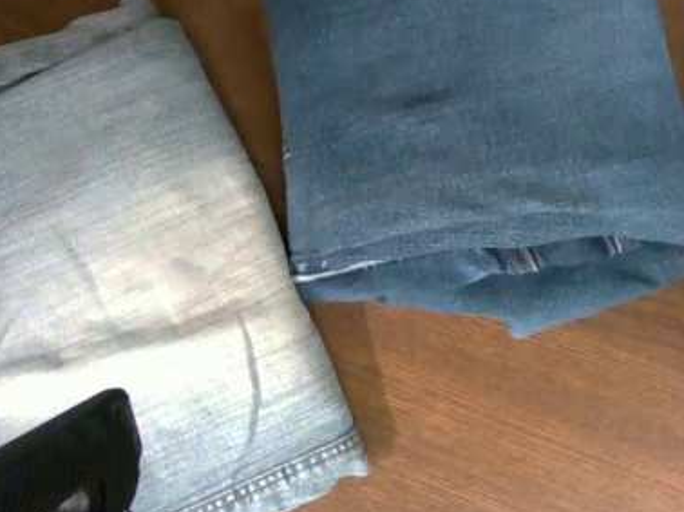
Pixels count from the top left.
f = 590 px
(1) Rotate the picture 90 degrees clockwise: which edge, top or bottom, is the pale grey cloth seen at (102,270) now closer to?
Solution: top
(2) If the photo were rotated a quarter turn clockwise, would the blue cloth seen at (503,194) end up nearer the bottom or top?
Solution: bottom
